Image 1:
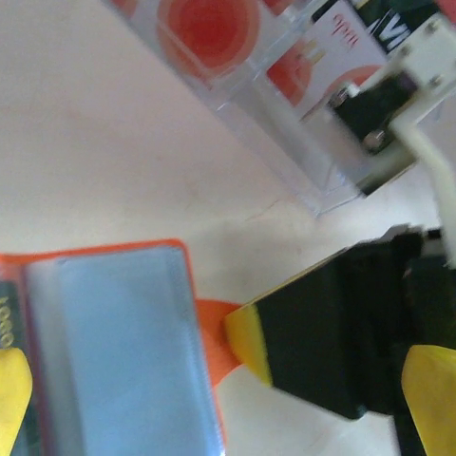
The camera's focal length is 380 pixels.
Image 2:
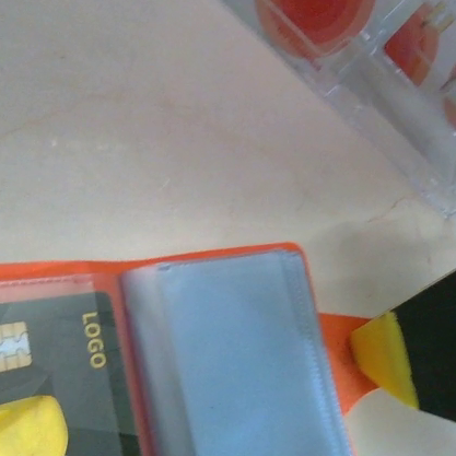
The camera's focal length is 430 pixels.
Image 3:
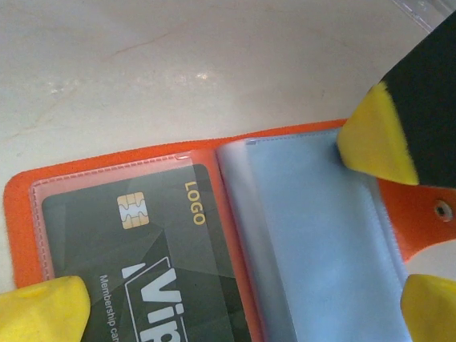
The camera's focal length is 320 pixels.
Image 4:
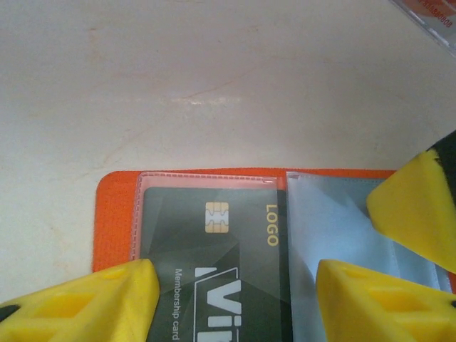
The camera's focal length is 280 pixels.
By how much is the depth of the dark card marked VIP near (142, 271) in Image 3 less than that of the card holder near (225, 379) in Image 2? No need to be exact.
34 mm
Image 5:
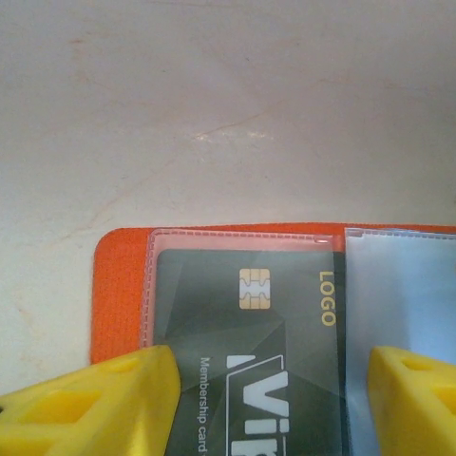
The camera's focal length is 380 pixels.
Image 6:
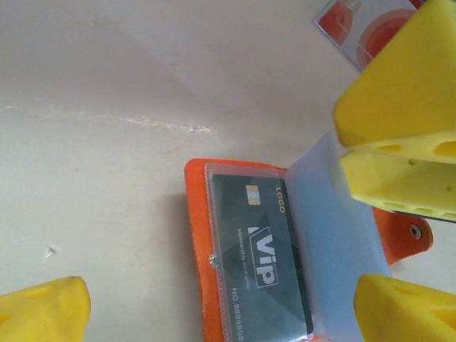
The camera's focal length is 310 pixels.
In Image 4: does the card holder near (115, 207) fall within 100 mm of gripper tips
yep
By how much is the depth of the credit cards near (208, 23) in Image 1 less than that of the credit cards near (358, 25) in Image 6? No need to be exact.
59 mm
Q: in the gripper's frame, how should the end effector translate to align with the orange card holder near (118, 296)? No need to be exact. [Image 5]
left 39 mm / up 14 mm
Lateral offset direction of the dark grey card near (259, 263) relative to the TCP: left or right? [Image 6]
right
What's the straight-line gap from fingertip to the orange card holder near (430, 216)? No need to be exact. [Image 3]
99 mm
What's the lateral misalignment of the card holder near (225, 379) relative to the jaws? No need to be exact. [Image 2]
left 16 mm
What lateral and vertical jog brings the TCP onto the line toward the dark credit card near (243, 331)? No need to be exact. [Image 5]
left 7 mm / up 3 mm
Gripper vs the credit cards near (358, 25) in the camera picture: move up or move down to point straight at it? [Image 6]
up
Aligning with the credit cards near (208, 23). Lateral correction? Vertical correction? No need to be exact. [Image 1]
left 3 mm / up 84 mm
